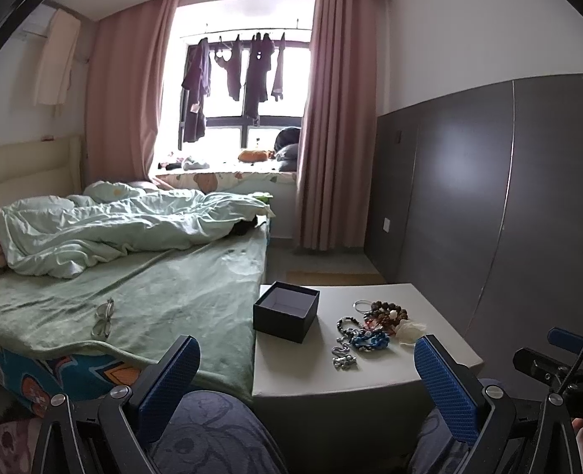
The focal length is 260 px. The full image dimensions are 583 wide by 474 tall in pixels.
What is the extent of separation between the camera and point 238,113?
271.2cm

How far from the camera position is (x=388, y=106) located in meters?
1.745

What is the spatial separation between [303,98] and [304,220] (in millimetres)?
1565

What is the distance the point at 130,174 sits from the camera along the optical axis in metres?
1.827

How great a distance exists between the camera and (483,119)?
71.9cm

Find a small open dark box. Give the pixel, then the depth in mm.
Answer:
(285, 316), 449 mm

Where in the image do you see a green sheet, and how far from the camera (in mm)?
(136, 296), 559 mm

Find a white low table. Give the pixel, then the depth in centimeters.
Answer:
[370,377], 36.3 centimeters

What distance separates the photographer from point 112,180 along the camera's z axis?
72.25 inches

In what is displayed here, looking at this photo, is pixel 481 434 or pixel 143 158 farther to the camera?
pixel 143 158

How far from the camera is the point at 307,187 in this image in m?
1.934

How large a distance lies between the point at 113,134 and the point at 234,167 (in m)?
1.192

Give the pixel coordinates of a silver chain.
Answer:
(344,355)

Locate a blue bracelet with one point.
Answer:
[370, 340]

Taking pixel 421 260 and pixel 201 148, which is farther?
pixel 201 148

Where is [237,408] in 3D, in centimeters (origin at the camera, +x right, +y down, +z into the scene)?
(-6.9, 20.6, 25.8)

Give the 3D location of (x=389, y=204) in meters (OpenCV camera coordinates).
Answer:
(0.666, -0.230, 1.672)

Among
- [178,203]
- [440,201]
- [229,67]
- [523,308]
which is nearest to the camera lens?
[523,308]

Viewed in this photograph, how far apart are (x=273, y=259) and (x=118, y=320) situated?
1525mm

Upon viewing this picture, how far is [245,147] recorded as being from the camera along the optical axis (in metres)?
2.838

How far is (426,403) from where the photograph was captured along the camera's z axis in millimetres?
354

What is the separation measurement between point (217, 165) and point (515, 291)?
8.119 ft
